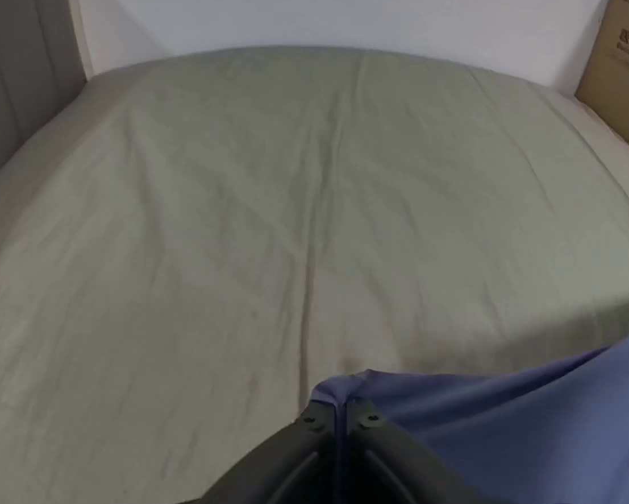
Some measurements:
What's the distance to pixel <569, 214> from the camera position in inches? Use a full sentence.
The z-distance from the camera to pixel <569, 214> is 12.6 inches.
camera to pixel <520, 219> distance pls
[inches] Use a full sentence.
From where the picture was taken, pixel <520, 219> is about 12.0 inches away.
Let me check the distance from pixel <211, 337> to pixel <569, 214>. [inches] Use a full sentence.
The Euclidean distance from pixel <211, 337> to pixel <569, 214> measures 16.4 inches.
